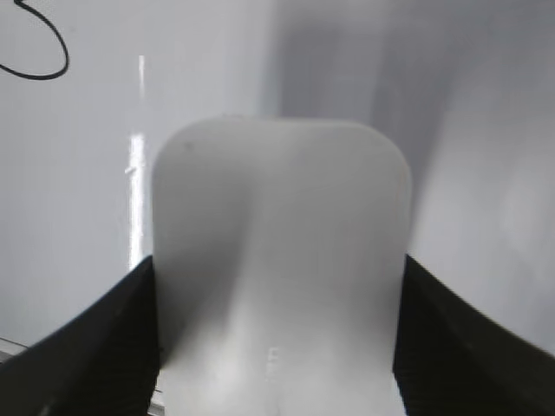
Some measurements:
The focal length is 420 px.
The real-world distance between the surface at (513, 61) and the surface at (355, 344) is approximately 5 in.
The distance separating the surface at (75, 35) and the surface at (452, 223) is roughly 8 in.
Between the surface at (355, 344) and the surface at (46, 356), the object deeper in the scene is the surface at (355, 344).
